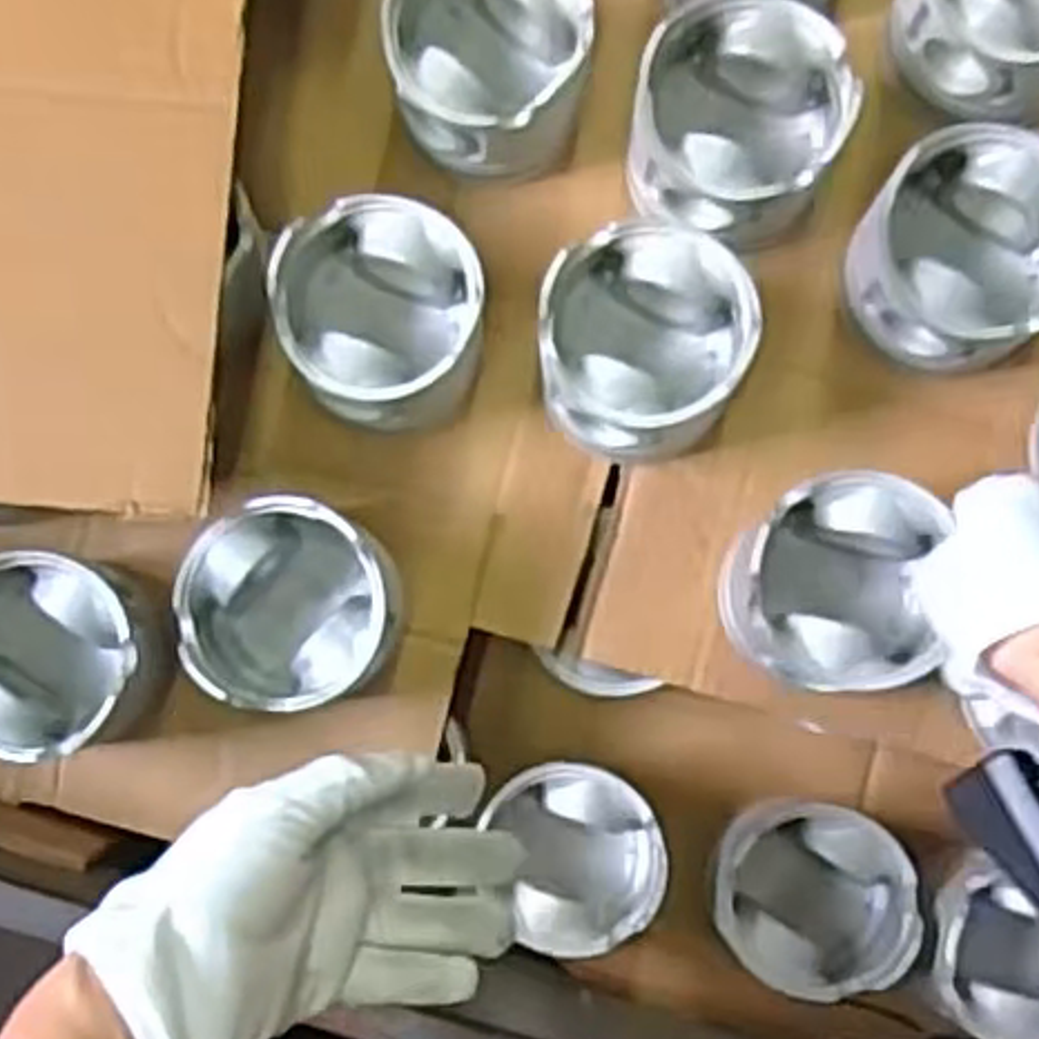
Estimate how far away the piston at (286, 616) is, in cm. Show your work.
Edge pixels: (170, 604), (402, 604)
Actual size ≈ 10.8 cm
Apparent size = 402 − 170 = 232 px
Focal length ≈ 1400 px
Distance from the camera = focal length × actual size / apparent size = 1400 × 10.8 / 232 = 65.2 cm
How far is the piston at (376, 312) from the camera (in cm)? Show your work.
Edge pixels: (378, 193), (378, 430)
Actual size ≈ 11.1 cm
Apparent size = 430 − 193 = 237 px
Distance from the camera = focal length × actual size / apparent size = 1400 × 11.1 / 237 = 65.6 cm
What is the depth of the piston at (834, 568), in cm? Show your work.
Edge pixels: (720, 619), (926, 619)
Actual size ≈ 9.0 cm
Apparent size = 926 − 720 = 206 px
Distance from the camera = focal length × actual size / apparent size = 1400 × 9.0 / 206 = 61.2 cm
